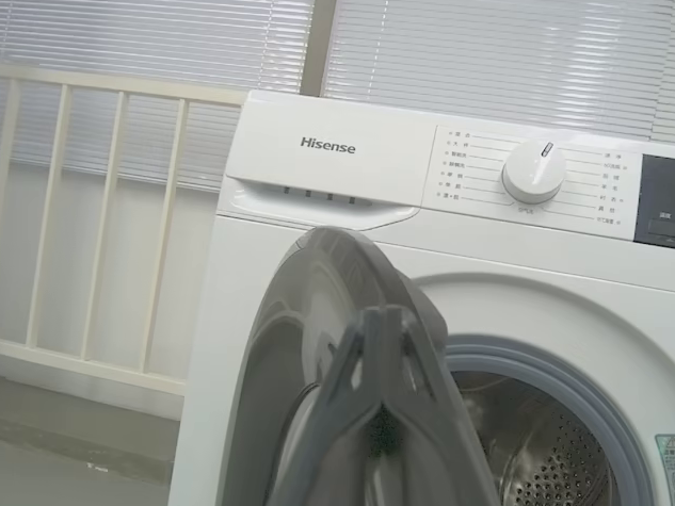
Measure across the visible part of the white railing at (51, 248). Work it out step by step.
Real size ≈ 84.2 cm
Opposite edges: (40, 364), (70, 73)
Size in pixels = √((70 − 40)² + (364 − 73)²) = 293 px
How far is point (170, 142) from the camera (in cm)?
147.1
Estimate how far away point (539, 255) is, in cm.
47.8
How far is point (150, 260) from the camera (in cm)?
148.2
